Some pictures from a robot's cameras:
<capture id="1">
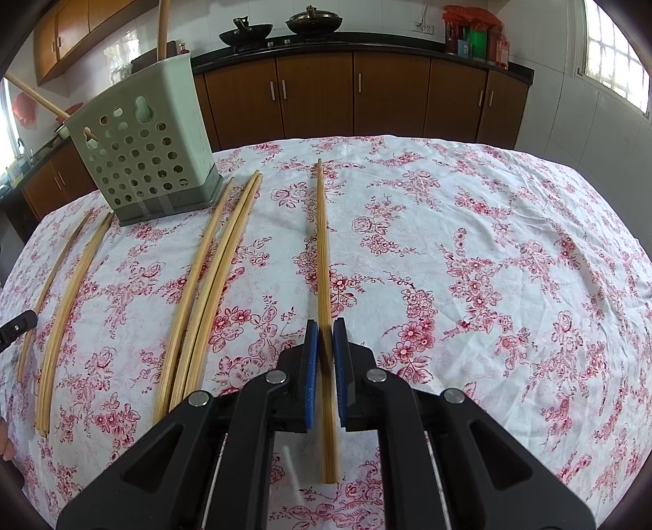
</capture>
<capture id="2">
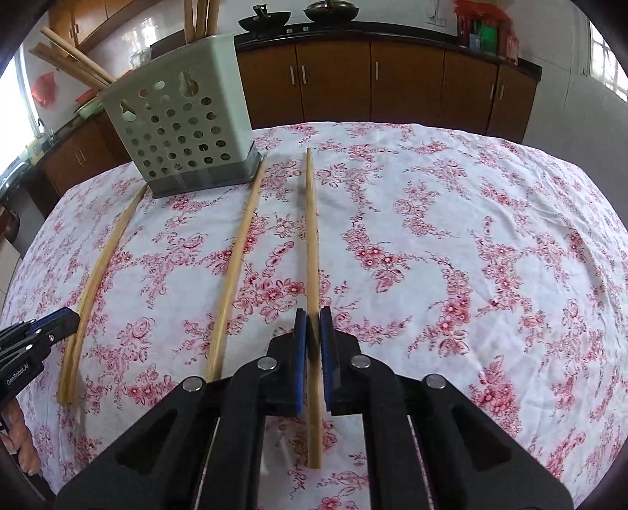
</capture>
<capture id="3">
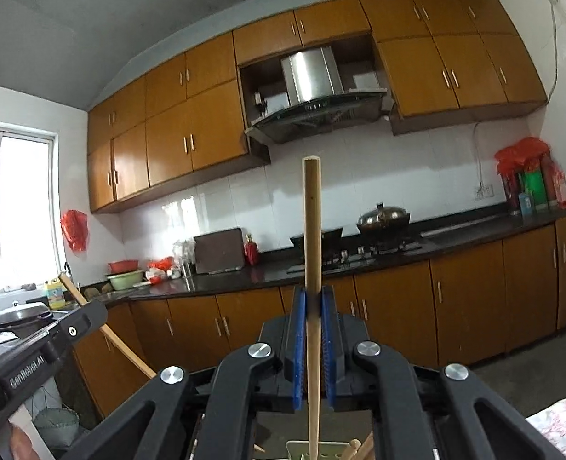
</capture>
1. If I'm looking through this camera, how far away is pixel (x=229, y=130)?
65.3 inches
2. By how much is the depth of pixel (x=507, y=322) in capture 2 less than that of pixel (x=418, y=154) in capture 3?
62.5 inches
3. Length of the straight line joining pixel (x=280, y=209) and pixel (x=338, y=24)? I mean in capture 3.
52.4 inches
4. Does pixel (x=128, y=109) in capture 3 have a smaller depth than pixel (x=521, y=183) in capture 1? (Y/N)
N
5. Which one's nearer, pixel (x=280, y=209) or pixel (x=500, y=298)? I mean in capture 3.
Pixel (x=500, y=298)
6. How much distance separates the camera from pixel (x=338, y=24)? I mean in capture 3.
56.5 inches
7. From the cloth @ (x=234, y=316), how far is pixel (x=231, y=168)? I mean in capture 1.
7.6 inches
